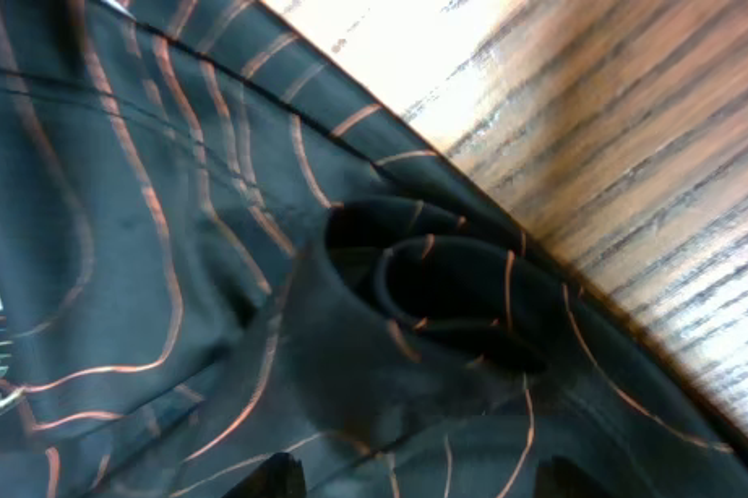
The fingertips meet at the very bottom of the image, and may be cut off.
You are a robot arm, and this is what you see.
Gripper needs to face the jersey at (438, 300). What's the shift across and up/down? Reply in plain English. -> Correction is 0.004 m right and 0.025 m up.
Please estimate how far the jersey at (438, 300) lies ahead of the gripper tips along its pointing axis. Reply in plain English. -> 0.024 m.
